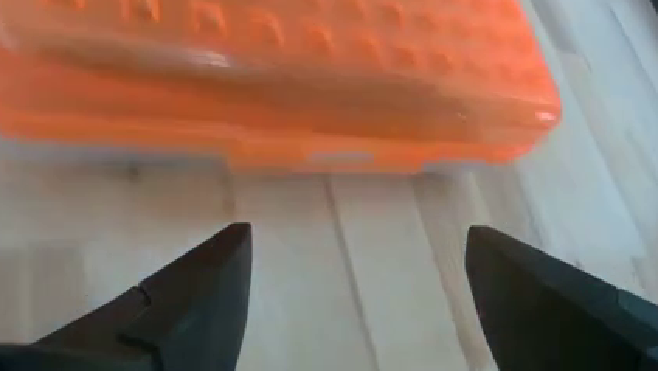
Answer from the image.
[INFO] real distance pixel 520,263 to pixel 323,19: 10 cm
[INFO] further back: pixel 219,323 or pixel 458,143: Pixel 458,143
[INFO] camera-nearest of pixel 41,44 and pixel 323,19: Pixel 41,44
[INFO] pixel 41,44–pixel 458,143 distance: 15 cm
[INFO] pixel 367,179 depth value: 22 cm
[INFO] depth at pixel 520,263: 9 cm
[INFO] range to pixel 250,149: 16 cm
